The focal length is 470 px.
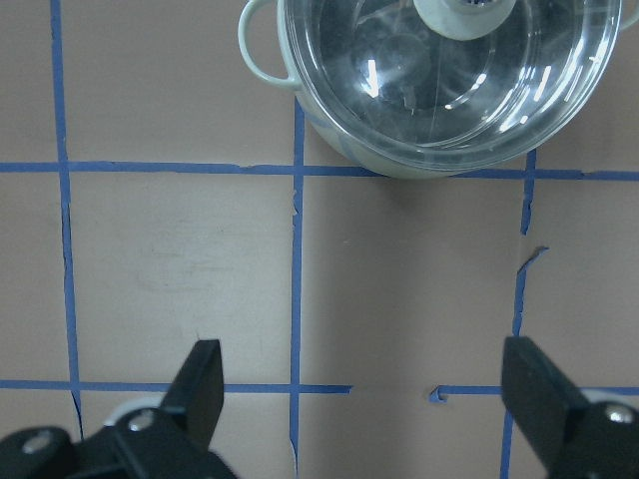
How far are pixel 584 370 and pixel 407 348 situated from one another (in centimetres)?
19.9

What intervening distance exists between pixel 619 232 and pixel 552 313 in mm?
111

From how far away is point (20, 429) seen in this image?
1.686 feet

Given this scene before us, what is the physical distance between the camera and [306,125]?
47.5 centimetres

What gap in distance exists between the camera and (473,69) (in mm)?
428

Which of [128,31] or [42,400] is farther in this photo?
[42,400]

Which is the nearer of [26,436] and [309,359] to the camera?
[26,436]

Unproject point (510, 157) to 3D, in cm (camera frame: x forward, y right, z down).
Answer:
(34.4, 13.5, -6.0)

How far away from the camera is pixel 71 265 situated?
1.606 feet

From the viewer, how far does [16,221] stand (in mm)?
482

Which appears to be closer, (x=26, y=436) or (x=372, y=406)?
(x=26, y=436)

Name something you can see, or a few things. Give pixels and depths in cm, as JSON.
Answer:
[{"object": "pot", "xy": [429, 95], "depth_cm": 43.3}]

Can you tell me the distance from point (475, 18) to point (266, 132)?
0.241 m

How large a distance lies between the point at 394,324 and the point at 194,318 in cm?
21.5

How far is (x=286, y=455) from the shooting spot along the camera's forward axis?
52.2cm

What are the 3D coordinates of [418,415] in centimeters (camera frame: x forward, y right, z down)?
(51.8, 10.1, 19.8)

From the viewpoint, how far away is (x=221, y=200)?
19.02 inches

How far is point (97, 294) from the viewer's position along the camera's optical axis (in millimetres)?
494
